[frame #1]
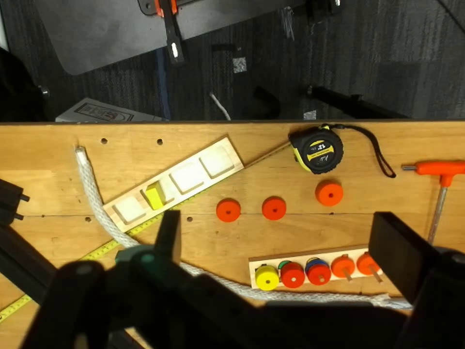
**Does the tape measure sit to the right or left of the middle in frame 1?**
Right

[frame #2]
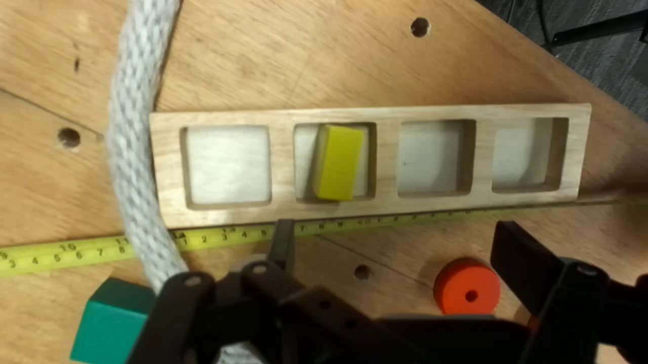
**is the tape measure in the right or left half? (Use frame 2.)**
Left

